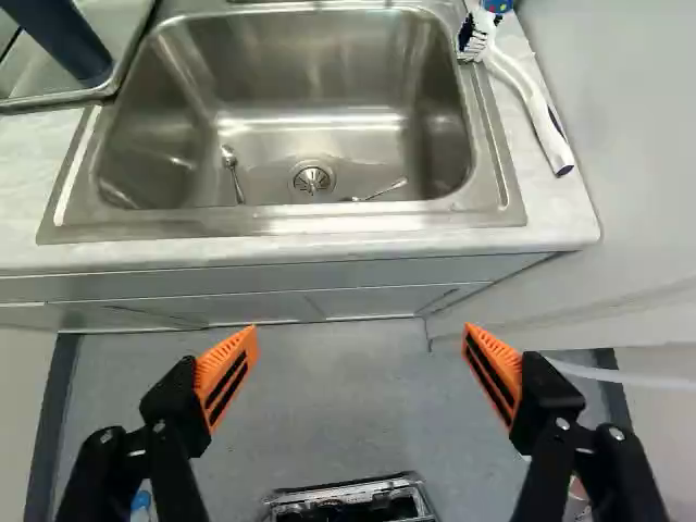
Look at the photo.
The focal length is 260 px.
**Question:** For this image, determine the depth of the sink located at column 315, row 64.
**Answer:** Approximately 543 mm

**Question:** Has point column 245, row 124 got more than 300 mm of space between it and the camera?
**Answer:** Yes

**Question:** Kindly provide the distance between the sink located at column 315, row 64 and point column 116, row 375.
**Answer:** Approximately 1382 mm

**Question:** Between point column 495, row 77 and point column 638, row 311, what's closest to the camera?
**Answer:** Point column 638, row 311

